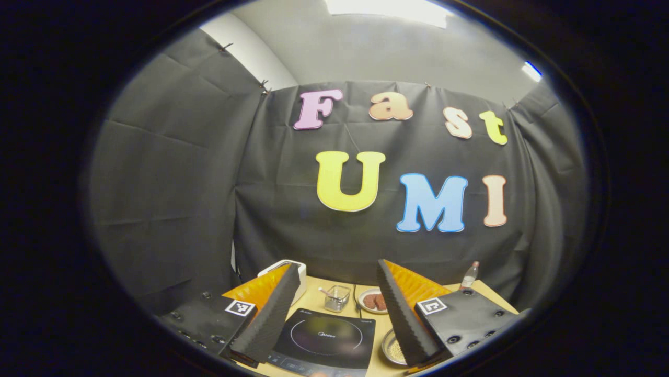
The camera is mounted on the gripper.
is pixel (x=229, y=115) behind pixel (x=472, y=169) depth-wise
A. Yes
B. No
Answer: A
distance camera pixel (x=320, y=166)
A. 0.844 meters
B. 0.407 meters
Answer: A
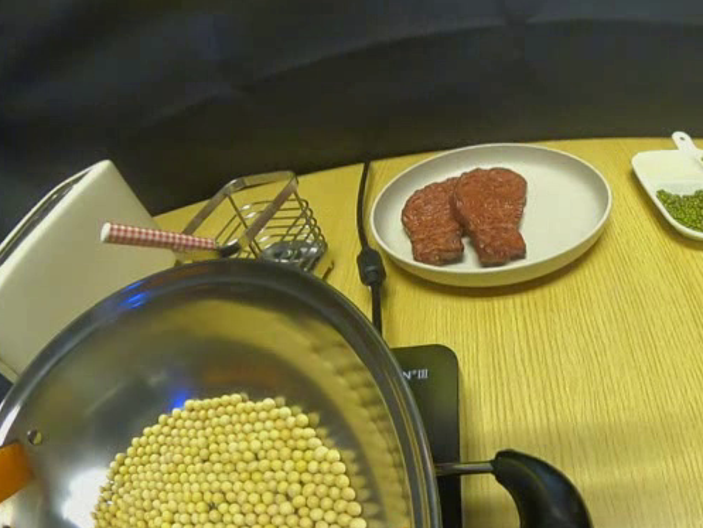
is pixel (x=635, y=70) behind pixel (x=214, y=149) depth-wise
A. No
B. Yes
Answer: A
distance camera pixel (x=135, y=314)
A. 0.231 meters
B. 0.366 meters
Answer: A
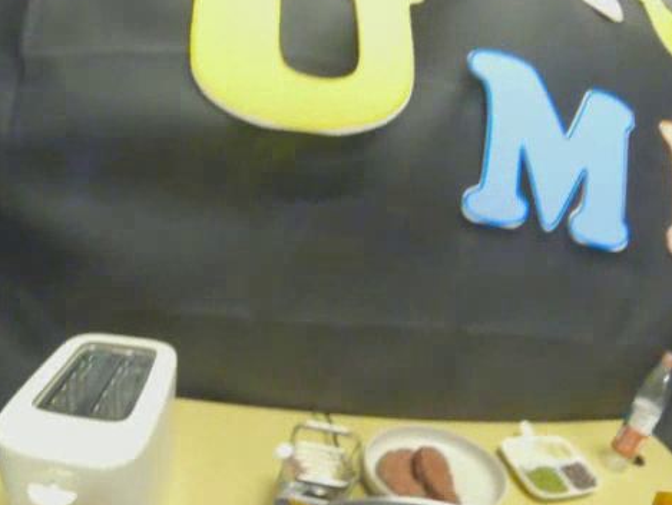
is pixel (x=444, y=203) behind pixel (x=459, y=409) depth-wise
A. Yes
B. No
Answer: B
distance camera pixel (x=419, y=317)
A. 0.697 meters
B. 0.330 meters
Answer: A
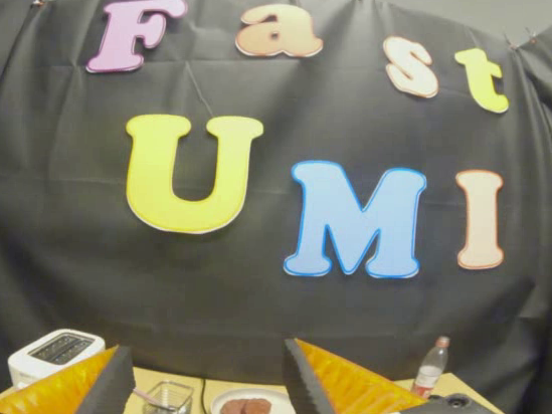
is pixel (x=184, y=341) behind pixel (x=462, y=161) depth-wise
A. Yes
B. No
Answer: B
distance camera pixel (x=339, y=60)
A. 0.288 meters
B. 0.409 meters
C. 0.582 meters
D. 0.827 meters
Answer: D
